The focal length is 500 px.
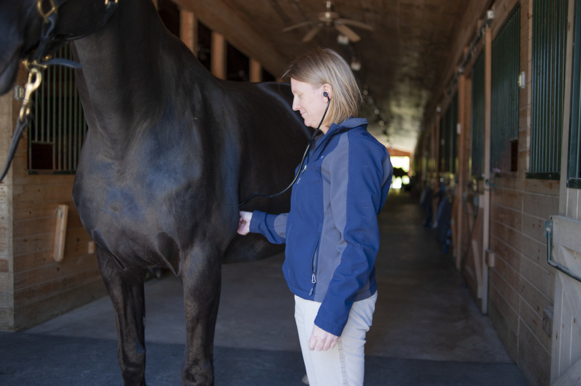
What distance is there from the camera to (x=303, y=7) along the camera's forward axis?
6723mm

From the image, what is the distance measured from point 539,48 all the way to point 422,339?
1814 mm

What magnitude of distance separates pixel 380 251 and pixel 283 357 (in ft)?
12.5

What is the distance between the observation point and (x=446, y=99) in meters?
8.09

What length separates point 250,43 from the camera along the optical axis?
726 cm

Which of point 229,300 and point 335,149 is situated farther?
point 229,300

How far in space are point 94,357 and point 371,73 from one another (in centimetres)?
925

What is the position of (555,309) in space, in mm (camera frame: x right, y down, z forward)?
(965, 424, 1823)

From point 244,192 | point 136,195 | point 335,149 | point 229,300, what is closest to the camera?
point 335,149

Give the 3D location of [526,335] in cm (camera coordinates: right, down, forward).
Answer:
(117, 71, 247)

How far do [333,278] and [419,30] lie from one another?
244 inches

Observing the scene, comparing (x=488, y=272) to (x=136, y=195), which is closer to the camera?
(x=136, y=195)

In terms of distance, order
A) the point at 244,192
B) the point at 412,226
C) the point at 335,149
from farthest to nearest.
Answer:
the point at 412,226 > the point at 244,192 > the point at 335,149

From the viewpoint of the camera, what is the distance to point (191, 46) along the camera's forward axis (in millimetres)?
4906

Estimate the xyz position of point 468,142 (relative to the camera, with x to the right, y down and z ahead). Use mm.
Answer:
(1890, -536, 5316)

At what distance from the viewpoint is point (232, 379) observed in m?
2.50

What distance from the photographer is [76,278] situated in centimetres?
375

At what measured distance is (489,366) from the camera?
8.77 ft

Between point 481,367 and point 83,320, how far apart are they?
254 cm

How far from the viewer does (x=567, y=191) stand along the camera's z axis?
1.78 m

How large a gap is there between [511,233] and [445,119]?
19.8 feet

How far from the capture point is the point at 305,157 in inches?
61.0

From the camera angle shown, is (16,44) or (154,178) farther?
(154,178)
